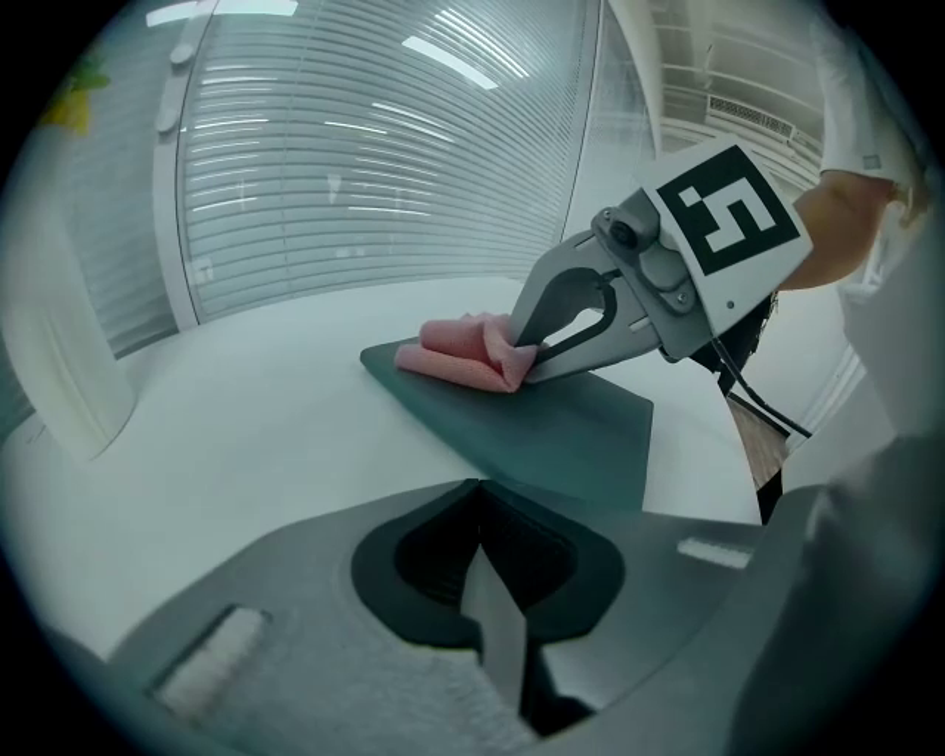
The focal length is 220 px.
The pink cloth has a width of 2 inches.
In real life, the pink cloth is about 3 inches long.
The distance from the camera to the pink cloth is 6 inches.
